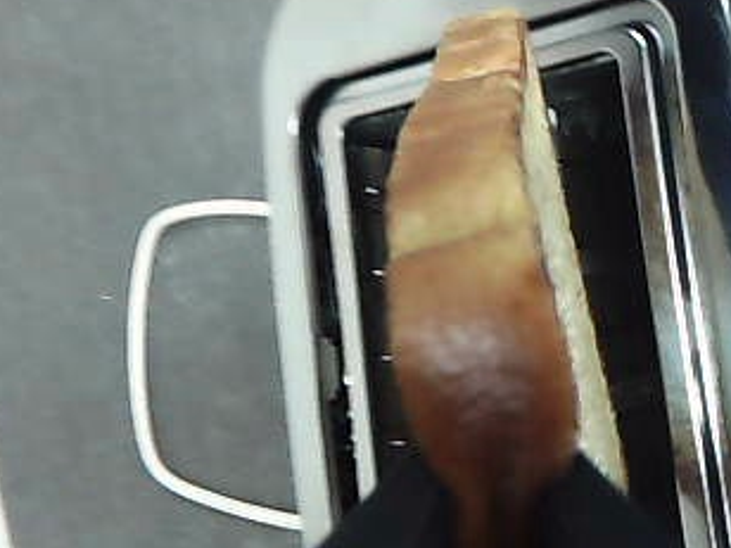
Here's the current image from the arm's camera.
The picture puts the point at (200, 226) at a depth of 608 mm.
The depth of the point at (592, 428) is 159 mm.
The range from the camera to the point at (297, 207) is 320 mm.
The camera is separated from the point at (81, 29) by 661 mm.
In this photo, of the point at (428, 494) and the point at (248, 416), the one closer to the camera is the point at (428, 494).
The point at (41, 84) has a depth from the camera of 686 mm.
